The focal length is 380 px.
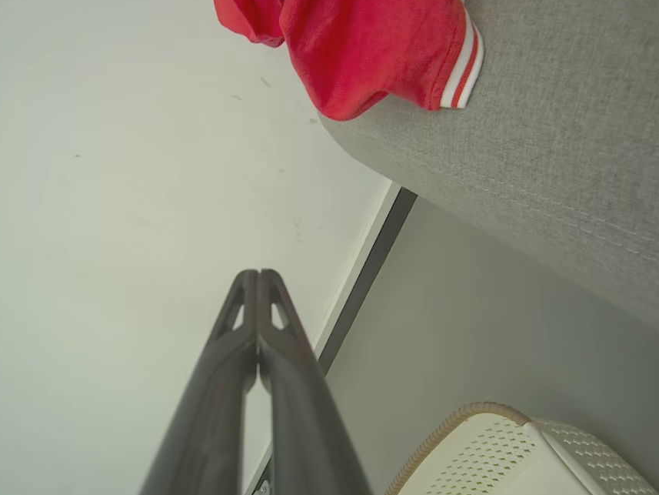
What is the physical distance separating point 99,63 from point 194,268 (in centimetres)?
34.8

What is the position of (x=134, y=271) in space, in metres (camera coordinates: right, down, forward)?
(-0.346, 0.041, 0.623)

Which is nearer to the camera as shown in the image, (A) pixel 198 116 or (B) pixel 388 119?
(B) pixel 388 119

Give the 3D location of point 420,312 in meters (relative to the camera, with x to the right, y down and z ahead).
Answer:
(0.159, 0.115, 0.685)

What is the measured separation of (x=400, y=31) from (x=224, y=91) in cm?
41.5

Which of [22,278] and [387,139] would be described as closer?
[387,139]

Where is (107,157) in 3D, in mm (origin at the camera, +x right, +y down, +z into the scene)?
(-337, -139, 531)

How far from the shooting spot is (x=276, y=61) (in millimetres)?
556

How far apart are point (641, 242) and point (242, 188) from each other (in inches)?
21.49

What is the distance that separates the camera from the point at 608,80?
15.3 centimetres

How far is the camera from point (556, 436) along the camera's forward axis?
0.36m

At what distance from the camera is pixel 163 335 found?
0.70 metres

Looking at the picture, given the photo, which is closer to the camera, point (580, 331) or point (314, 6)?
point (314, 6)

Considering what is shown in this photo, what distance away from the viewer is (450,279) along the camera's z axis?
644mm

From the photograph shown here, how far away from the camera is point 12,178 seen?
19.50 inches

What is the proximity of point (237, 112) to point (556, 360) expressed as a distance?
21.43 inches

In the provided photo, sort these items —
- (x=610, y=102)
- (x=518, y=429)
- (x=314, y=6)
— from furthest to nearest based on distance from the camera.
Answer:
(x=518, y=429) > (x=314, y=6) > (x=610, y=102)

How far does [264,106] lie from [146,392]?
2.079 feet

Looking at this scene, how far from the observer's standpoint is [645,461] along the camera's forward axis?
382 mm

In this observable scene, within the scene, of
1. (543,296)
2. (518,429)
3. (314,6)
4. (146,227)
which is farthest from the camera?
(146,227)

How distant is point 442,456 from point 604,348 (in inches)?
8.43

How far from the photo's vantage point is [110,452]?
0.79m

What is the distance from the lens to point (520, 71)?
0.19 metres
